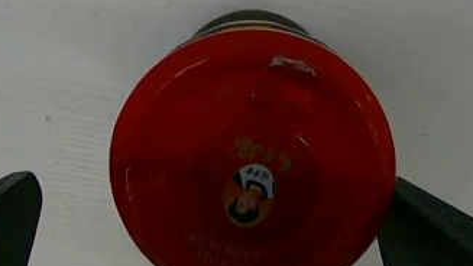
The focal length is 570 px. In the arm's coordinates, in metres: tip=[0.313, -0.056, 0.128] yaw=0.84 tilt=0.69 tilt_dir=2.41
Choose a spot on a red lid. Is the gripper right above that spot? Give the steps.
Red lid: pixel (252, 165)
Spot straight below the gripper: (205, 186)
Offset right in the image: about 0.011 m
Offset up in the image: about 0.011 m
Image right, in the arm's axes = (cos(yaw), sin(yaw)) = (cos(0.84), sin(0.84)) = (0.667, 0.745)
Image up, in the arm's axes = (-sin(yaw), cos(yaw)) = (-0.745, 0.667)
Move = offset right * image right + offset up * image up = 0.011 * (0.667, 0.745) + 0.011 * (-0.745, 0.667) = (-0.001, 0.016) m
Target = tip + move = (0.313, -0.056) + (-0.001, 0.016) = (0.312, -0.040) m
Distance to move = sqrt((-0.001)^2 + 0.016^2) = 0.016 m
Lined up (within 0.02 m)? 0.016 < 0.02, so yes
